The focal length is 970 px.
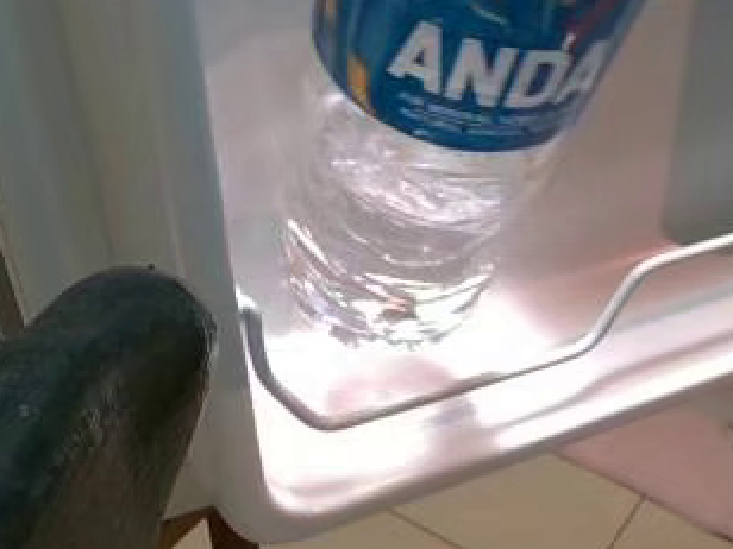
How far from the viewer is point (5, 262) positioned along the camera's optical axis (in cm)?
28.6

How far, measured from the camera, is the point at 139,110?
0.225m

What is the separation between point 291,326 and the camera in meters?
0.284

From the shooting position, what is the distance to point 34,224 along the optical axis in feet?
0.878

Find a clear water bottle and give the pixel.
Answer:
[460,72]

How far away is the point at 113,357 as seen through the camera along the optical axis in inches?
3.06

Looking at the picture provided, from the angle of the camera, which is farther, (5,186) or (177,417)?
(5,186)

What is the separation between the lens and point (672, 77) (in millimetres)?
308

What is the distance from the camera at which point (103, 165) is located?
0.250 m

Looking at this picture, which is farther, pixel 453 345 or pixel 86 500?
pixel 453 345

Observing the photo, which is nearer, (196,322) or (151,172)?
(196,322)

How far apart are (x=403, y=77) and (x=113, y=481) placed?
0.172 meters

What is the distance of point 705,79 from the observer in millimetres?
317

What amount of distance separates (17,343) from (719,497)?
3.597 feet

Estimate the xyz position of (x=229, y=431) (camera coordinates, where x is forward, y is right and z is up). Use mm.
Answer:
(257, -35, -41)

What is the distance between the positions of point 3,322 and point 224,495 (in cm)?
9.5

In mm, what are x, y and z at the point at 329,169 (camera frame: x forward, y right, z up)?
(266, -10, 29)

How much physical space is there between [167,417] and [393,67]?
6.26 inches
